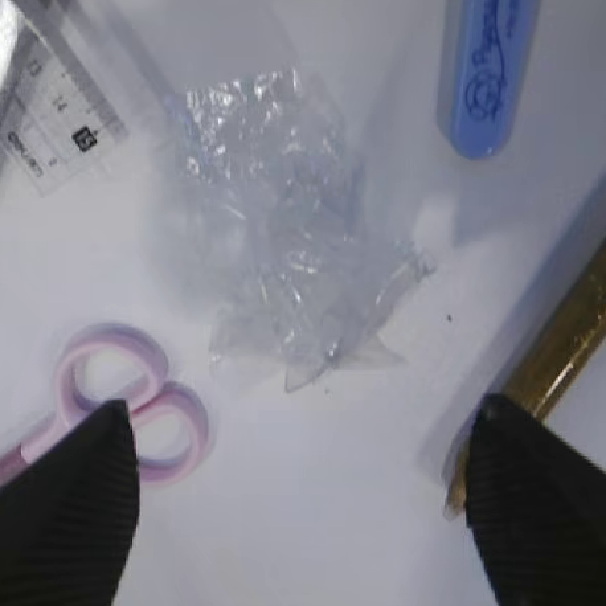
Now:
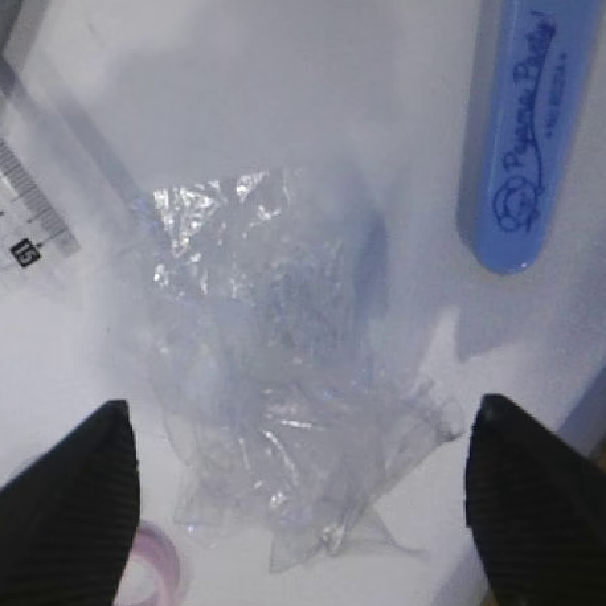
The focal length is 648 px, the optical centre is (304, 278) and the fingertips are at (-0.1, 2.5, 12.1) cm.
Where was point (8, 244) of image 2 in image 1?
[71, 131]
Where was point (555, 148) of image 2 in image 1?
[514, 47]
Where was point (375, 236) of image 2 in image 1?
[368, 125]
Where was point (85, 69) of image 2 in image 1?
out of view
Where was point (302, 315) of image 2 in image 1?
[308, 193]
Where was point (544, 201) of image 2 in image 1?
[506, 93]
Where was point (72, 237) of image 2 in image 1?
[122, 125]
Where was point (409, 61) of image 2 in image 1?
out of view
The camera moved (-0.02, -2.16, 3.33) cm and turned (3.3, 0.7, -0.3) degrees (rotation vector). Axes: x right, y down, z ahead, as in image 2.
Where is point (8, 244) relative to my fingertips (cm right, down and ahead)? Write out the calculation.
Match in image 1: (71, 131)
Lens distortion: small
With the camera's turn undone = (71, 131) rotated by (-3.3, -0.7, 0.3) degrees = (65, 168)
Parallax in y = 168 - 244 = -76 px
Pixels from centre = 168 - 278 = -110 px
Depth = (focal length * move down - pixels from centre * move ahead) / parallax = (648 * (-2.16) - (-110) * 3.33) / (-76) = (-1399.68 - (-366.3)) / (-76) = -1033.38 / (-76) = 13.6 cm
Right of the camera = (x - centre x) * depth / focal length = (8 - 304) * 13.6 / 648 = -6.2 cm
Down from the camera = (y - centre y) * depth / focal length = (244 - 278) * 13.6 / 648 = -0.7 cm
From the fingertips = (right, down, depth) - fingertips = (-6.2, -0.7, 13.6) - (-0.1, 2.5, 12.1) = (-6.1, -3.2, 1.5) cm
Would closing now pinch that exact spot? no
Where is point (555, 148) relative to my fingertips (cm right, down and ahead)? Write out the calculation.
Match in image 1: (514, 47)
Lens distortion: small
With the camera's turn undone = (514, 47) rotated by (-3.3, -0.7, 0.3) degrees = (503, 90)
Parallax in y = 90 - 148 = -58 px
Pixels from centre = 90 - 278 = -188 px
Depth = (focal length * move down - pixels from centre * move ahead) / parallax = (648 * (-2.16) - (-188) * 3.33) / (-58) = (-1399.68 - (-626.04)) / (-58) = -773.64 / (-58) = 13.3 cm
Right of the camera = (x - centre x) * depth / focal length = (555 - 304) * 13.3 / 648 = 5.2 cm
Down from the camera = (y - centre y) * depth / focal length = (148 - 278) * 13.3 / 648 = -2.7 cm
From the fingertips = (right, down, depth) - fingertips = (5.2, -2.7, 13.3) - (-0.1, 2.5, 12.1) = (5.3, -5.2, 1.2) cm
Would closing now pinch that exact spot? no
